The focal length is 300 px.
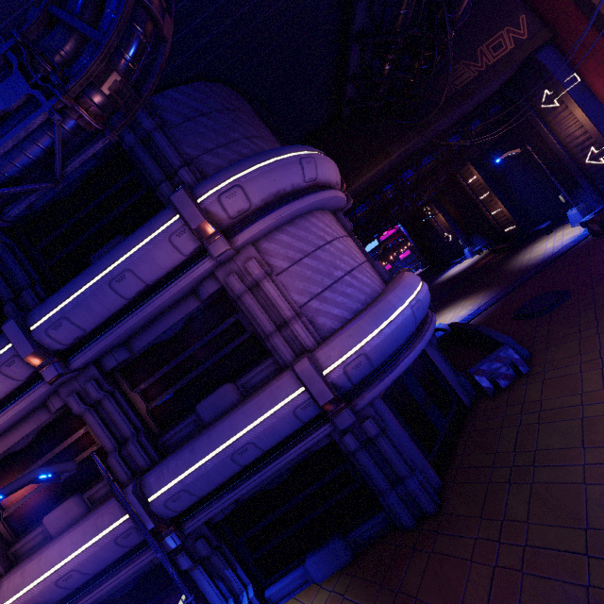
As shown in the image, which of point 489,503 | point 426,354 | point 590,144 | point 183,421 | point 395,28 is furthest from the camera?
point 590,144

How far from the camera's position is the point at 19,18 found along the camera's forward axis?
5.33 metres

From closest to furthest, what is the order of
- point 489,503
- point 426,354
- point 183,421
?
point 489,503, point 183,421, point 426,354

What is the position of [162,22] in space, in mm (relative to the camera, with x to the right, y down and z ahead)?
(-2272, -4568, 4930)

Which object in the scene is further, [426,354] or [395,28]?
[395,28]

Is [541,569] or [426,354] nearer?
[541,569]

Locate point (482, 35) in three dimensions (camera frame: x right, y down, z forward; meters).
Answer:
(9.04, -13.33, 15.10)

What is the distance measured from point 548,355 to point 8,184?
13.7 metres

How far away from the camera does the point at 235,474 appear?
7.03m

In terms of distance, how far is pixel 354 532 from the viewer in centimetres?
748

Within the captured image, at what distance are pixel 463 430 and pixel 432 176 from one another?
16.5 metres

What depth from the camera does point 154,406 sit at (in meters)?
7.94

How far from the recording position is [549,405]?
760 centimetres

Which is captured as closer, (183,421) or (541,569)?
(541,569)

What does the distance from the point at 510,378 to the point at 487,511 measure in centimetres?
452

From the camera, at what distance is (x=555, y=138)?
17047mm

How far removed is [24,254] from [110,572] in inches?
323

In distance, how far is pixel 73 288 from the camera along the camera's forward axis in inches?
270

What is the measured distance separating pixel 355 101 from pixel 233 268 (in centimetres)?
1229

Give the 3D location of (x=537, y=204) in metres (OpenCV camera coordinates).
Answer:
(16.99, -7.05, 21.80)

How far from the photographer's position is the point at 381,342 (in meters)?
6.75

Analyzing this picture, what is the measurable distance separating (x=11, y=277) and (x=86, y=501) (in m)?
6.14

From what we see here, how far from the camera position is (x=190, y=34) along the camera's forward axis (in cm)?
741
